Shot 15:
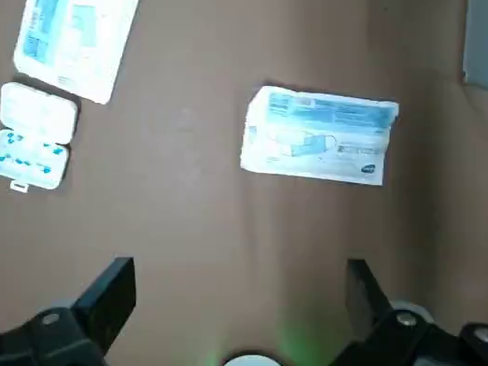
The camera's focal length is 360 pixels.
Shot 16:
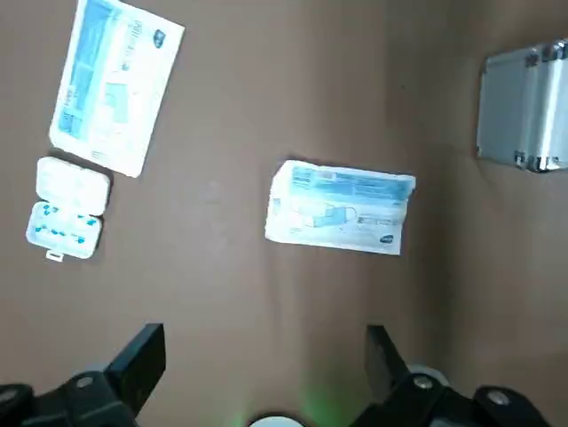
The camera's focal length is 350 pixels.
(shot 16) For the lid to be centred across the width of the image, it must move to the right.
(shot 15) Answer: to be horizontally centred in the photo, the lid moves right.
